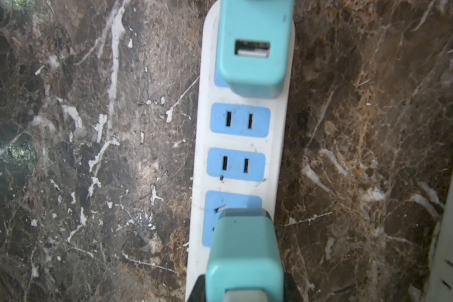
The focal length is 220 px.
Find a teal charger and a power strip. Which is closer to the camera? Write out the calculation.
Teal charger: at (255, 21), depth ≈ 7.6 cm
Power strip: at (239, 124), depth ≈ 12.7 cm
Depths: 7.6 < 12.7
Closer: teal charger
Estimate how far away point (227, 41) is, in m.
0.079
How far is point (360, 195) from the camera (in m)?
0.154
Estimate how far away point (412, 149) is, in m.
0.148
